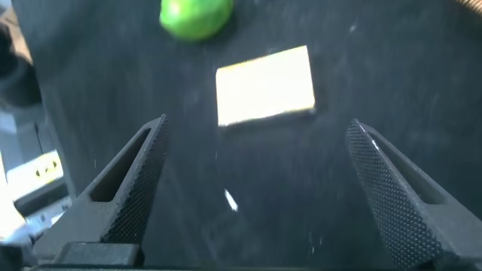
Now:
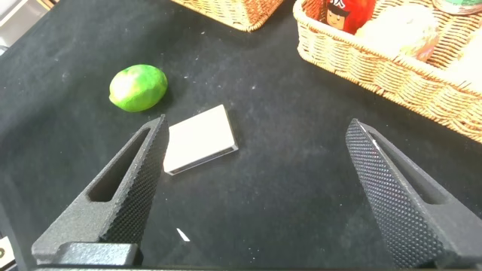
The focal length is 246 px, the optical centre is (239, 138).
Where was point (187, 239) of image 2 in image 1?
[236, 208]
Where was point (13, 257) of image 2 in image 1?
[64, 175]
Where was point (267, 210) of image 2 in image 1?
[342, 200]
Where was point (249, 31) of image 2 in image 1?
out of view
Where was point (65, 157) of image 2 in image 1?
[110, 82]
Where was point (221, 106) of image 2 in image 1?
[303, 48]
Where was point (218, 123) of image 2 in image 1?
[296, 72]
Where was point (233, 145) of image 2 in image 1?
[310, 107]
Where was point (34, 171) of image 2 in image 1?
[79, 91]
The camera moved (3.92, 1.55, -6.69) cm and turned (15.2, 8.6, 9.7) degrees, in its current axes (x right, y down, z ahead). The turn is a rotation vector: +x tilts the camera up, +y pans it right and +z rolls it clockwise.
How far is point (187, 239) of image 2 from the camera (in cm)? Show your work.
In image 1: (236, 208)
Lens distortion: small
With the camera's turn undone = (236, 208) rotated by (-15.2, -8.6, -9.7) degrees = (216, 290)
Disparity in y = 290 - 239 = 51 px
Pixels from centre = 290 - 138 = 152 px
Depth = (focal length × move down - pixels from centre × move ahead) / disparity = (246 × 1.55 - 152 × (-6.69)) / 51 = (381.3 - (-1016.88)) / 51 = 1398.18 / 51 = 27.4 cm
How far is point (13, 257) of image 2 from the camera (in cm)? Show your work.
In image 1: (64, 175)
Lens distortion: small
With the camera's turn undone = (64, 175) rotated by (-15.2, -8.6, -9.7) degrees = (-5, 298)
Disparity in y = 298 - 257 = 41 px
Pixels from centre = 298 - 138 = 160 px
Depth = (focal length × move down - pixels from centre × move ahead) / disparity = (246 × 1.55 - 160 × (-6.69)) / 41 = (381.3 - (-1070.4)) / 41 = 1451.7 / 41 = 35.4 cm
